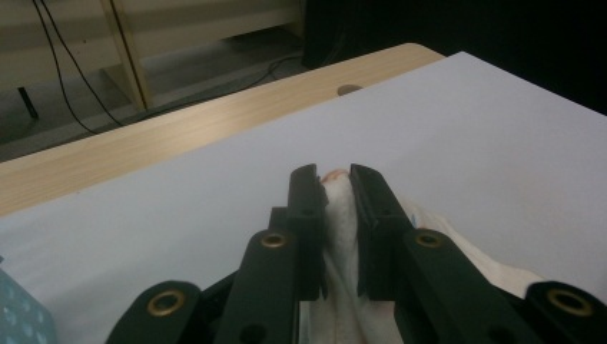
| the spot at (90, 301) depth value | 20.2 centimeters. |
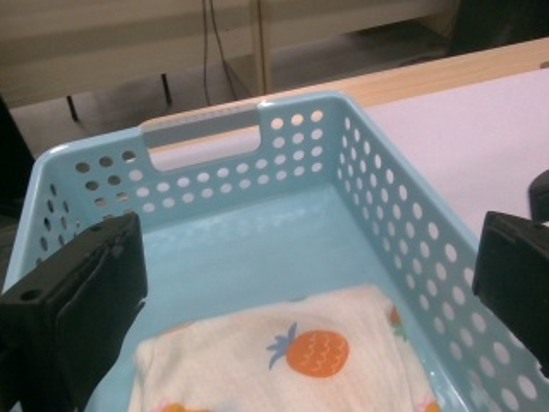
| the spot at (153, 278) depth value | 26.0 centimeters. |
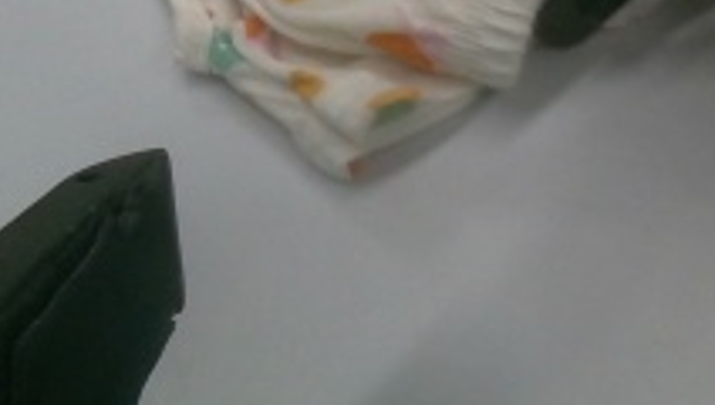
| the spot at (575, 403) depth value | 14.6 centimeters. |
